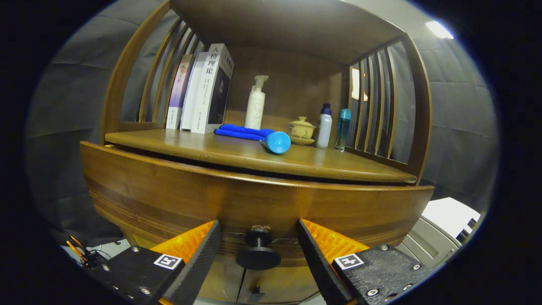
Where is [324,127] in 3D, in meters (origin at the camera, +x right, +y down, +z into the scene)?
(0.142, -0.075, 0.409)

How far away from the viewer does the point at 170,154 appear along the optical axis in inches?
6.49

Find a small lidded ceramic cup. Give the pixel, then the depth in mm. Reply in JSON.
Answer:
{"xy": [302, 130], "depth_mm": 407}

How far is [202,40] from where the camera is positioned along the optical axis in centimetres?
38.3

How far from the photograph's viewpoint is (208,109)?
0.338 meters

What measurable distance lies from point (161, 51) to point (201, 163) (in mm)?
313

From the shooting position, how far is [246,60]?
1.534ft

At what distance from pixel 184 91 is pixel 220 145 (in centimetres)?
23.8

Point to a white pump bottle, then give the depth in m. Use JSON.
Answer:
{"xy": [256, 103], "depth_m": 0.400}

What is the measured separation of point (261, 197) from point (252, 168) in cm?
4.3

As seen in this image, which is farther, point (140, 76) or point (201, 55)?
point (140, 76)

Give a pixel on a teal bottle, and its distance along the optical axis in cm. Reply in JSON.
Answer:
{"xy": [343, 129], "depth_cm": 44.6}

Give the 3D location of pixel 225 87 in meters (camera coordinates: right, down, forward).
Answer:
(-0.128, -0.219, 0.426)

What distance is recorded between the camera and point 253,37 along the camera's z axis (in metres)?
0.386

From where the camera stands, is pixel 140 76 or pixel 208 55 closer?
pixel 208 55

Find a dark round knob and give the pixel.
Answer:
(258,251)

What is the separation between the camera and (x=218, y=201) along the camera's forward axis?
0.138m

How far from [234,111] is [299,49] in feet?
1.097

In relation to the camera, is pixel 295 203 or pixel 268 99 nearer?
pixel 295 203

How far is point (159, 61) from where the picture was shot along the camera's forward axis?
0.774 ft

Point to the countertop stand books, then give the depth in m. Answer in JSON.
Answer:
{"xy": [202, 91], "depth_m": 0.320}

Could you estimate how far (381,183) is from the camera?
0.193 m
